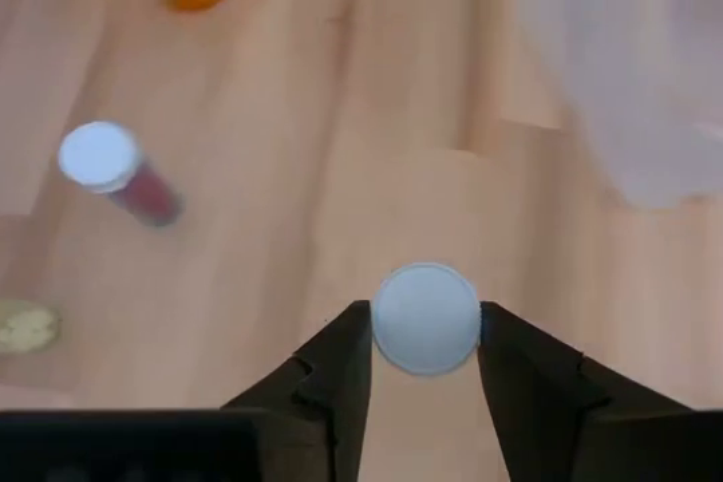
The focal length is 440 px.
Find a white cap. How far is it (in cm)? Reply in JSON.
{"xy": [425, 305], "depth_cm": 10.1}
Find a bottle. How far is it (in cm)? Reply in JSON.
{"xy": [8, 326], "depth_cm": 17.7}
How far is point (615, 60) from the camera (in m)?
0.28
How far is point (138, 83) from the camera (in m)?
0.24
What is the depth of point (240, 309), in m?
0.22
